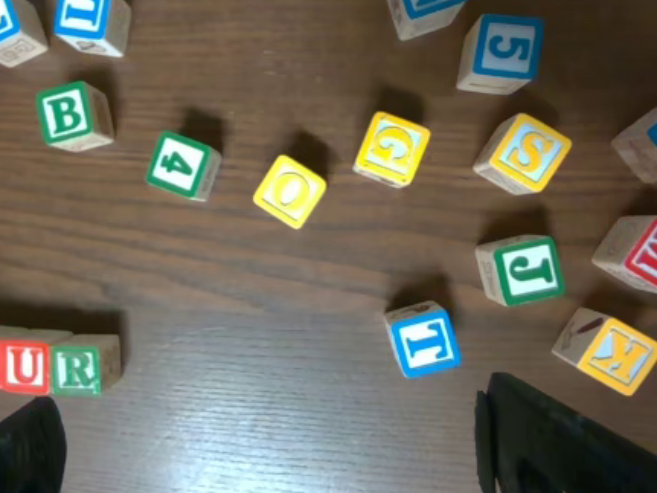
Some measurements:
In the image, does the yellow cube @ (288, 193) appear up or down from the blue-lettered cube @ (502, 45)? down
With the yellow block @ (621, 356) as the reference, is the yellow cube @ (288, 193) to its left or right in the image? left
Does a 10 inches forward stroke of the gripper leave the fingertips short of the yellow cube @ (288, 193)? Return a boolean. false
Horizontally, relative to the yellow cube @ (288, 193), is the blue-lettered cube @ (502, 45) left or right in the picture? right
Would the gripper's fingertips stop short of the yellow block @ (621, 356) on a forward move of 3 inches? Return a boolean. true
To drag the yellow block @ (621, 356) across to the yellow cube @ (288, 193), does it go up or down in the image? up
